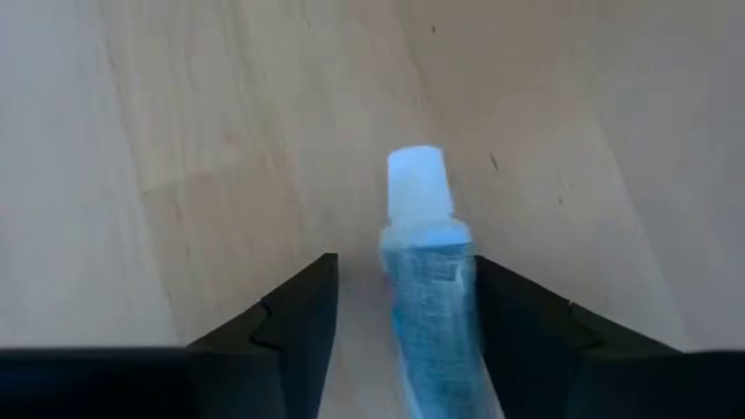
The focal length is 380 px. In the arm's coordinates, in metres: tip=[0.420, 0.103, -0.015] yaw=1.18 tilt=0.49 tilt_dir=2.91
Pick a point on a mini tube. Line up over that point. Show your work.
Mini tube: pixel (430, 304)
Where the gripper would land: (407, 272)
Error right in the picture ≈ 0.006 m
Error up in the picture ≈ -0.007 m
Picture right, in the arm's axes = (cos(yaw), sin(yaw)) = (cos(1.18), sin(1.18)) = (0.381, 0.925)
Picture up, in the arm's axes = (-sin(yaw), cos(yaw)) = (-0.925, 0.381)
Move = error right * picture right + error up * picture up = 0.006 * (0.381, 0.925) + (-0.007) * (-0.925, 0.381) = (0.009, 0.003) m
Target = tip + move = (0.420, 0.103) + (0.009, 0.003) = (0.429, 0.106) m
Length of the move = sqrt(0.009^2 + 0.003^2) = 0.009 m
Lined up already (within 0.02 m)? 0.009 < 0.02, so yes
